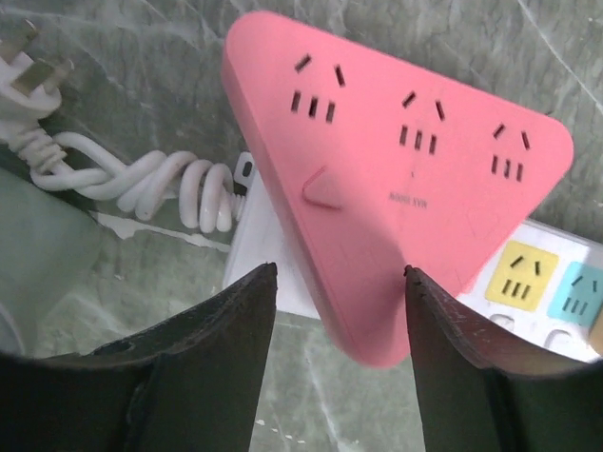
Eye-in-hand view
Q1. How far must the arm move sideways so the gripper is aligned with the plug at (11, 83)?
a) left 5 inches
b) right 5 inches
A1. a

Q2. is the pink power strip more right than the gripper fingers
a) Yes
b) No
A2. a

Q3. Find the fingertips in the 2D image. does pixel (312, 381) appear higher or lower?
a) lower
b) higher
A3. a

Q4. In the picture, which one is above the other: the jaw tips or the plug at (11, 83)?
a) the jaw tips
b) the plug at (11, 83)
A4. b

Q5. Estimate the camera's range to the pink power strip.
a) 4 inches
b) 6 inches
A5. b

